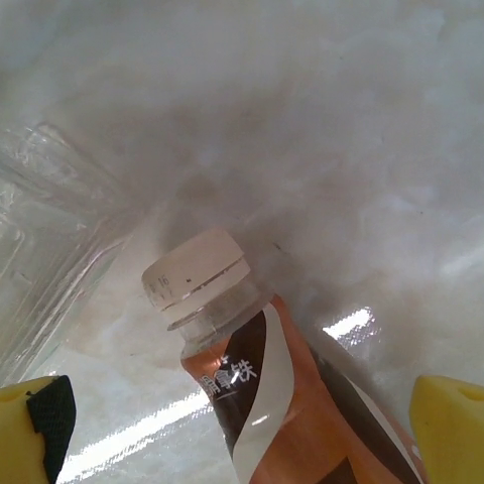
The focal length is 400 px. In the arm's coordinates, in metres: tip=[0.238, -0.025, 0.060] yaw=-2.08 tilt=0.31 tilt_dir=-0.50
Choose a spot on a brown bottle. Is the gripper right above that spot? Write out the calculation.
Brown bottle: pixel (290, 403)
Going straight down, the gripper lands at: (242, 364)
Error right in the image ≈ 0.013 m
Error up in the image ≈ -0.010 m
Image right, in the arm's axes = (cos(yaw), sin(yaw)) = (cos(-2.08), sin(-2.08)) = (-0.487, -0.873)
Image up, in the arm's axes = (-sin(yaw), cos(yaw)) = (0.873, -0.487)
Move = error right * image right + error up * image up = 0.013 * (-0.487, -0.873) + (-0.010) * (0.873, -0.487) = (-0.015, -0.006) m
Target = tip + move = (0.238, -0.025) + (-0.015, -0.006) = (0.223, -0.031) m
Length of the move = sqrt((-0.015)^2 + (-0.006)^2) = 0.016 m
Lined up (within 0.02 m)? 0.016 < 0.02, so yes
